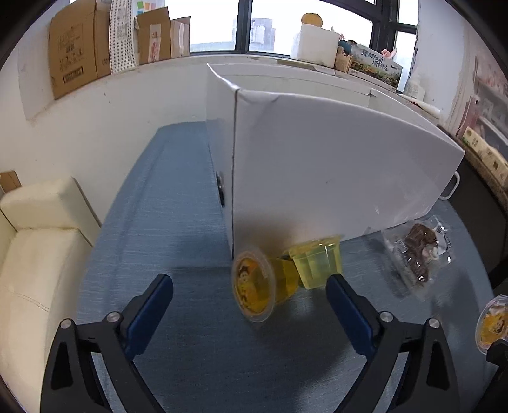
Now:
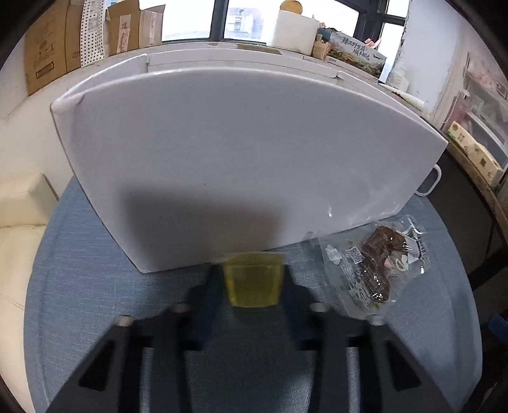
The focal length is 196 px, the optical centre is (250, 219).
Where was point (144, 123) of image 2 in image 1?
[314, 132]
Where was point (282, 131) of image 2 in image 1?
[378, 149]
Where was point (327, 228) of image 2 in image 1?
[381, 224]
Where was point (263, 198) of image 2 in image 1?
[355, 196]
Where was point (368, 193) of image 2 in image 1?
[411, 195]
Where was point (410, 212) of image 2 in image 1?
[436, 213]
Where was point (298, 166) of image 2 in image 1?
[379, 173]
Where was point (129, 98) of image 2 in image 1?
[310, 112]
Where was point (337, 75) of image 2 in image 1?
[370, 92]
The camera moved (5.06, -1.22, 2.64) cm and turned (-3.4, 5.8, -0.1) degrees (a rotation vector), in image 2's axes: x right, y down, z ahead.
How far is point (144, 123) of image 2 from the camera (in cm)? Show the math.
Same point in image 1: (314, 132)
Lens distortion: too large to triangulate
Estimated depth ≈ 4.7 cm
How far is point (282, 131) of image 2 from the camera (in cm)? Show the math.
Same point in image 1: (378, 149)
Lens distortion: too large to triangulate
Estimated depth ≈ 6.5 cm
